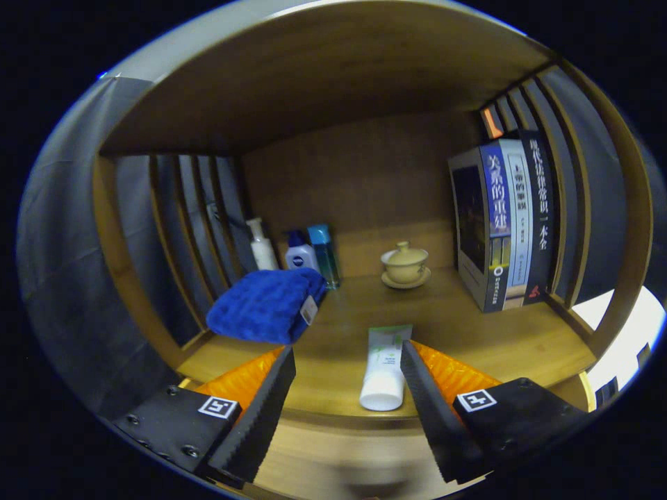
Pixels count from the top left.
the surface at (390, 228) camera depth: 0.490 m
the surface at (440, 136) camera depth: 0.388 m
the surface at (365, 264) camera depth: 0.524 m
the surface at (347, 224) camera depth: 0.510 m
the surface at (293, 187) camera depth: 0.509 m
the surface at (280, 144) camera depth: 0.477 m
